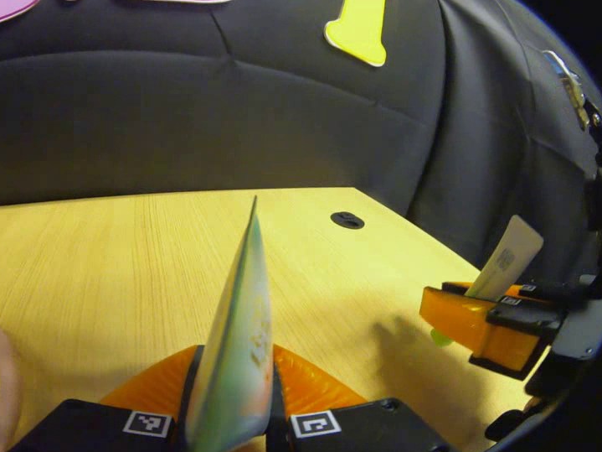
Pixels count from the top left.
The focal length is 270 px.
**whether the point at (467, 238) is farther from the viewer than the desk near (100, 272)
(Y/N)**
Y

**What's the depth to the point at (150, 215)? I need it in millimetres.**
Depth: 305 mm.

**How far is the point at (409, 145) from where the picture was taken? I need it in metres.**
0.579 m, roughly.

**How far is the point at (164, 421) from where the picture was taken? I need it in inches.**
Looks like 2.1 in.

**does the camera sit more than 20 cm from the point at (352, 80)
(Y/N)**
Y

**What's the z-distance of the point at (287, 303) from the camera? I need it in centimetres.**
Looks like 23.4 cm.

